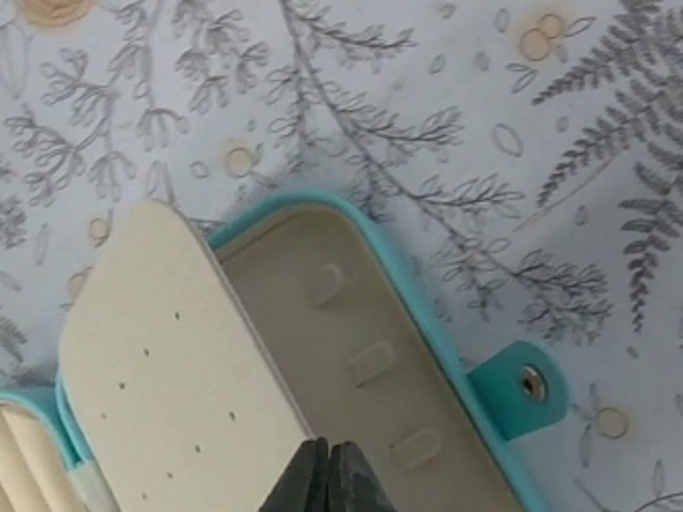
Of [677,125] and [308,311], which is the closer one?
[677,125]

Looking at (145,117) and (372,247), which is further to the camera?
(145,117)

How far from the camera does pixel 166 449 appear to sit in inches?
7.44

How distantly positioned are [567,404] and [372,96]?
4.13 inches

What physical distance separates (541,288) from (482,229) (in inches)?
0.92

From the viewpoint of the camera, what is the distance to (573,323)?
0.218 m

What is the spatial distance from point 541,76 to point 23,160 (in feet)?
0.566

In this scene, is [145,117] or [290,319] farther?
[145,117]

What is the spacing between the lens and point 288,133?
9.79 inches

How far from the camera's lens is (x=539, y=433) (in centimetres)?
21.8

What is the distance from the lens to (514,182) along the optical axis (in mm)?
227

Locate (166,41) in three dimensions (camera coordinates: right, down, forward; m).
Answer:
(-0.056, -0.068, 0.264)

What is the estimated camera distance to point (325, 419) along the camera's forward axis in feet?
0.754

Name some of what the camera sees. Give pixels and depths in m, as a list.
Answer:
- lid (380, 398): 0.228 m

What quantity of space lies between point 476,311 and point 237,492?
90mm

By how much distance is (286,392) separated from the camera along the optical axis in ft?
0.513

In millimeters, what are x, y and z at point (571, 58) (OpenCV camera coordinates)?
(63, -53, 225)

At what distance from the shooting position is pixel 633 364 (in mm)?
213
